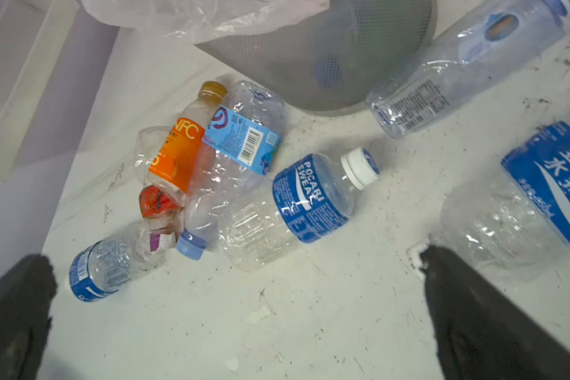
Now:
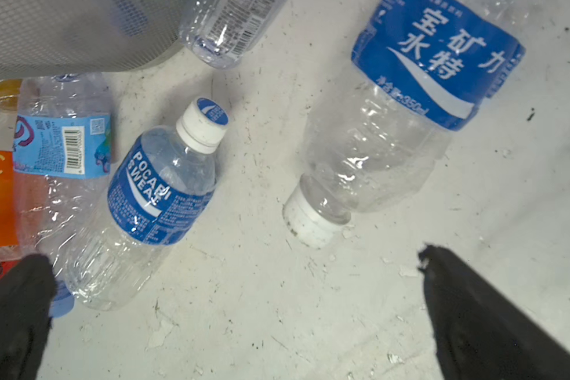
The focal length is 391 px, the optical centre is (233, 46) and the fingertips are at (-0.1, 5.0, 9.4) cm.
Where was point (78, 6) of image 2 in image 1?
[304, 53]
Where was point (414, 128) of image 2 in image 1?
[539, 225]
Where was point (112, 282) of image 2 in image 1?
[249, 244]
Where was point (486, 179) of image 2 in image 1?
out of view
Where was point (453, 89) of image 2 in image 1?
out of view
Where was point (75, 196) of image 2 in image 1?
[236, 177]
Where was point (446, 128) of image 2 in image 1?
[565, 239]
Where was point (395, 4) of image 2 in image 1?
[549, 138]
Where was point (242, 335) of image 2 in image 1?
[328, 346]
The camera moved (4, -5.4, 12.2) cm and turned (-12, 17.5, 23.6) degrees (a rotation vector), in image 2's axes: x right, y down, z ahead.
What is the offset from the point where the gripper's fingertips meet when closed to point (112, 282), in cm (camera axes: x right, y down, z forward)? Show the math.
Match in image 1: (249, 244)
Lens distortion: small
Without the rotation = (249, 244) rotated by (12, -17.5, -23.6) degrees = (191, 155)
Shift in y = 155 - 282 = -127 px
Pixels from centre = 155 - 46 = 109 px
Depth = (focal length · move down - pixels from centre · move ahead) / shift = (391 · (-5.4) - 109 · 12.2) / (-127) = (-2111.4 - 1329.8) / (-127) = -3441.2 / (-127) = 27.1 cm
Right of the camera ≈ -8.4 cm
Down from the camera ≈ 15.3 cm
From the fingertips = (right, down, depth) - fingertips = (-8.4, 15.3, 27.1) - (-0.1, 5.0, 9.4) = (-8.3, 10.3, 17.7) cm
Between the fingers? no
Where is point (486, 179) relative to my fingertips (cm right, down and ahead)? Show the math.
Match in image 1: out of view, so can't triangulate
Depth by eye ≈ 20.5 cm
Right of the camera ≈ 13.3 cm
Down from the camera ≈ 6.5 cm
From the fingertips = (right, down, depth) - fingertips = (13.3, 6.5, 20.5) - (-0.1, 5.0, 9.4) = (13.4, 1.5, 11.1) cm
Between the fingers? no
